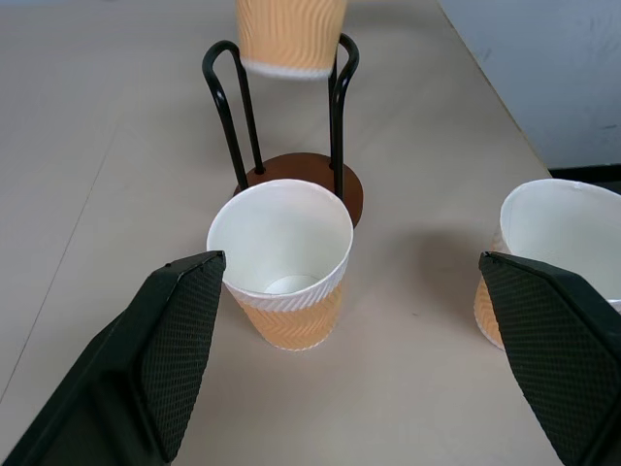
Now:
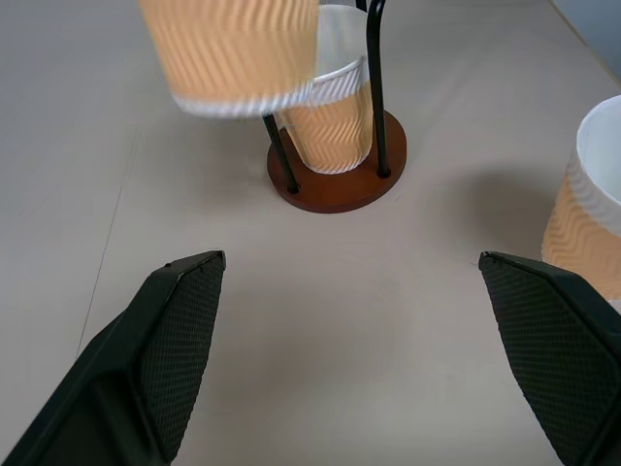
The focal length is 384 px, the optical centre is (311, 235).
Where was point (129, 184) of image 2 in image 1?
[90, 207]
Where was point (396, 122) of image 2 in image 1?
[353, 174]
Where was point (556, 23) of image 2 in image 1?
[497, 110]
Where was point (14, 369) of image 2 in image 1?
out of view
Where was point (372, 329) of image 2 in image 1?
[315, 369]
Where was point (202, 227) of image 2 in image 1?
[160, 257]
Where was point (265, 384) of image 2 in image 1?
[206, 418]
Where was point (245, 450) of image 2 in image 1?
out of view
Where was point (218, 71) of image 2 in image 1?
moved
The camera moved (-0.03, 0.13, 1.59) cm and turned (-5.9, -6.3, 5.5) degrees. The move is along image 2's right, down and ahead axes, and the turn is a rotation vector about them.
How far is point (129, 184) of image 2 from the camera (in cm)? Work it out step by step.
Match in image 1: (90, 207)
Lens distortion: small
Corrected for the turn = (90, 207) rotated by (5.9, 6.3, -5.5) degrees = (138, 188)
Disparity in x = 138 − 129 = 9 px, too small to triangulate
Estimated depth ≈ 32.6 cm
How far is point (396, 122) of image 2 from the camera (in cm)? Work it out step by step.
Match in image 1: (353, 174)
Lens distortion: small
Corrected for the turn = (353, 174) rotated by (5.9, 6.3, -5.5) degrees = (390, 125)
Disparity in x = 390 − 396 = -6 px, too small to triangulate
Estimated depth ≈ 29.2 cm
